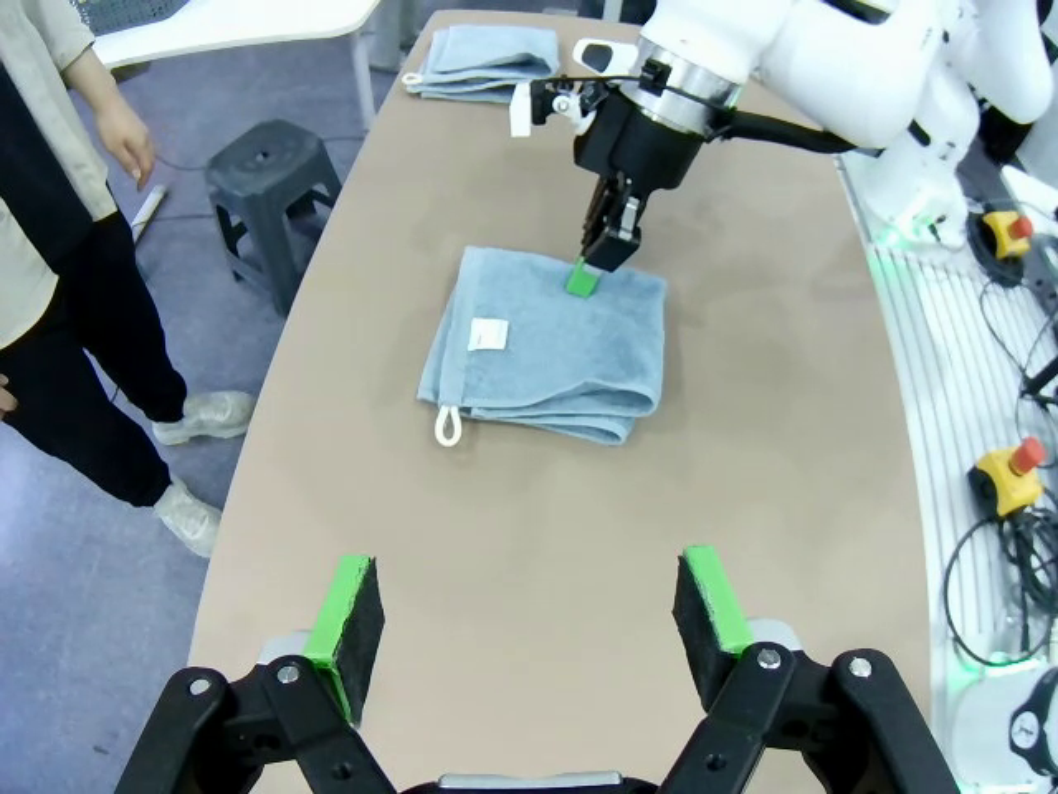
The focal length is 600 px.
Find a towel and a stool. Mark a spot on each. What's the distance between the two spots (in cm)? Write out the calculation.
Towel: at (534, 354), depth ≈ 50.4 cm
Stool: at (262, 181), depth ≈ 124.1 cm
Offset across the image ≈ 79.4 cm
Depth offset = 124.1 - 50.4 = 73.7 cm
Straight-line distance = sqrt(offset across the image^2 + depth offset^2) = sqrt(79.4^2 + 73.7^2) = 108.3 cm
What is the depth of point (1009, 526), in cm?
57.4
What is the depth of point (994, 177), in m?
0.906
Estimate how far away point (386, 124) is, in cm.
66.3
